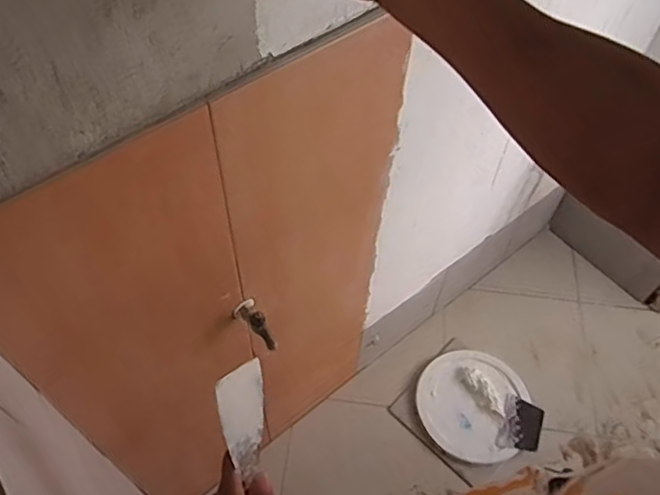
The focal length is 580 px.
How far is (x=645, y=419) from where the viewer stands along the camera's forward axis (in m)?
1.819

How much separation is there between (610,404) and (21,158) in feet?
6.046

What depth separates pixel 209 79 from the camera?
0.580 m

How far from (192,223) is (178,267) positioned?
86mm

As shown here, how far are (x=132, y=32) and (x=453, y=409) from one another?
1524 mm

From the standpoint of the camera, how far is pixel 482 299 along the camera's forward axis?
78.19 inches

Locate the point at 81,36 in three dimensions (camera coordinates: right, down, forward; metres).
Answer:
(-0.200, -0.170, 0.458)

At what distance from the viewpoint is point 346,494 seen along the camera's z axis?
64.01 inches

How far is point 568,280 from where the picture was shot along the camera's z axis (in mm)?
2018

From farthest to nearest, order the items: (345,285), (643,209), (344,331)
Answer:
(344,331) → (345,285) → (643,209)

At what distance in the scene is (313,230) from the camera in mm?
975

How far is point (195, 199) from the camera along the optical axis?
688 millimetres

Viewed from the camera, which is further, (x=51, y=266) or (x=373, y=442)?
(x=373, y=442)

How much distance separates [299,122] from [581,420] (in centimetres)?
150.6

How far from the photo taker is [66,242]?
25.06 inches

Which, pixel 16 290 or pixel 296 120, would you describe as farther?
pixel 296 120

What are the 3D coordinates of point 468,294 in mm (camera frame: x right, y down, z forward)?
(459, 155, 1982)

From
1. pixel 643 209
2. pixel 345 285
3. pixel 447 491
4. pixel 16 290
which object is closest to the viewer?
pixel 643 209

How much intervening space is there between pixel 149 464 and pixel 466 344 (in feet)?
3.707

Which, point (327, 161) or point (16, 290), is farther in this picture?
point (327, 161)

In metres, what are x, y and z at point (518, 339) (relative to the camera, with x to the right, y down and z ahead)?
(0.610, 0.298, 1.939)

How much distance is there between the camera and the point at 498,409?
1762 mm

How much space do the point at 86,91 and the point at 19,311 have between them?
1.034 feet
